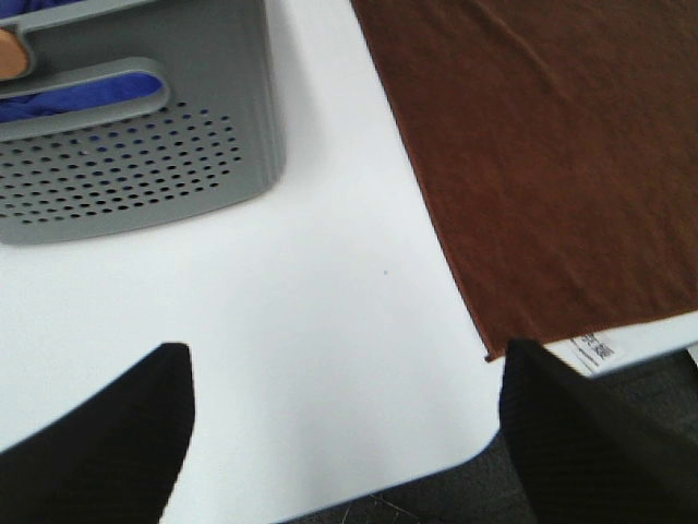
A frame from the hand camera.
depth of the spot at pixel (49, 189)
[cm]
33.4
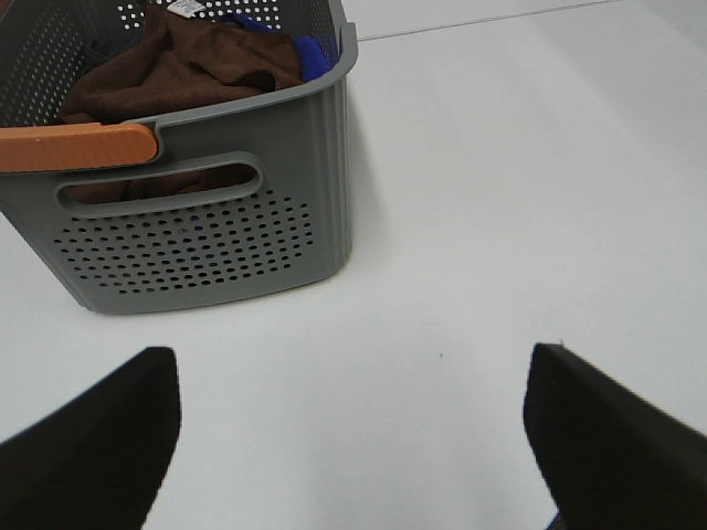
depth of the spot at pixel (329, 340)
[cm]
42.0
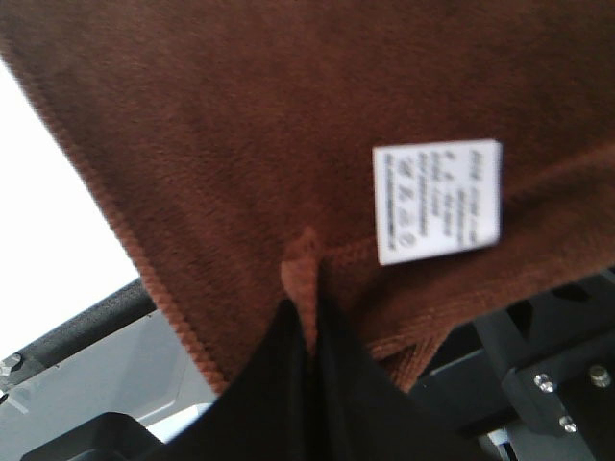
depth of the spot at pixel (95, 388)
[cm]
111.9
